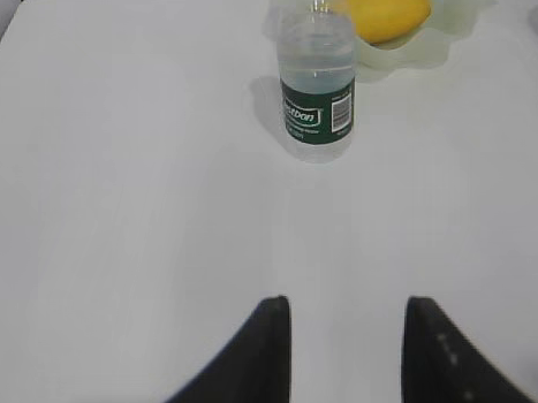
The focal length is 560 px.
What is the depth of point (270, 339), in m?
0.097
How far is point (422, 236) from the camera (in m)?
0.421
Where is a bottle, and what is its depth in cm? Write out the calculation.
Location: (316, 43)
Edges: (278, 51), (354, 52)
Span in the image = √((354 − 278)² + (52 − 51)²) = 76 px
True span ≈ 5.4 cm
Distance = focal length × true span / span in the image = 560 × 5.4 / 76 = 39.8 cm
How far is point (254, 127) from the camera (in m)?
0.498
